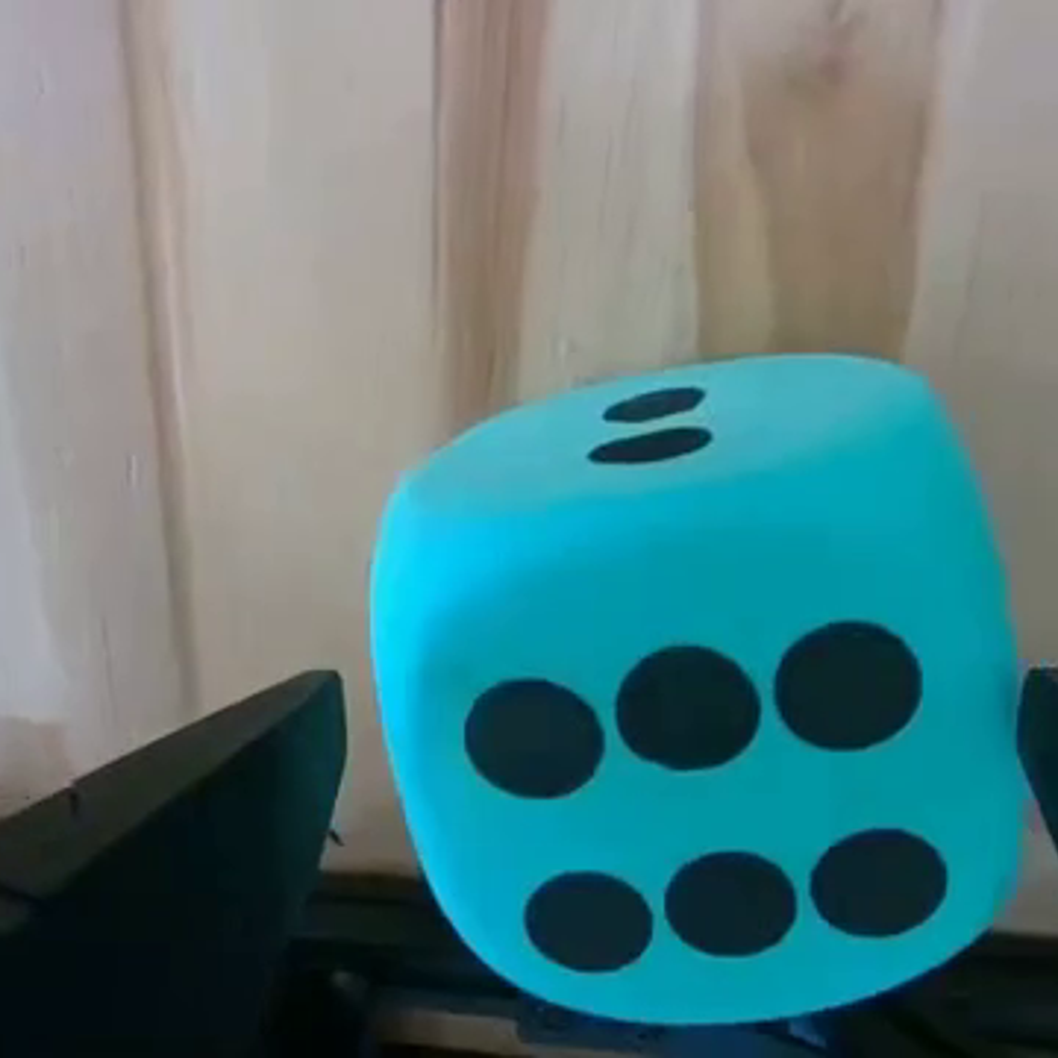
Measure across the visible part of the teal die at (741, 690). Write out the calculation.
True span: about 7.2 cm
Endpoints: (386, 745), (1011, 649)
Apparent span = sqrt((1011 - 386)^2 + (745 - 649)^2) = 632 px
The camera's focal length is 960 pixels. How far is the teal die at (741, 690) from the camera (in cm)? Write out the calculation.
Depth = focal length * true span / apparent span = 960 * 7.2 / 632 = 10.9 cm
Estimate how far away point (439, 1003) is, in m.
0.21
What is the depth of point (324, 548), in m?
0.20
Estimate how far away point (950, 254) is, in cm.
16.7
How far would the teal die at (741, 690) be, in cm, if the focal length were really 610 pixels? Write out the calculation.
Depth = focal length * true span / apparent span = 610 * 7.2 / 632 = 6.9 cm
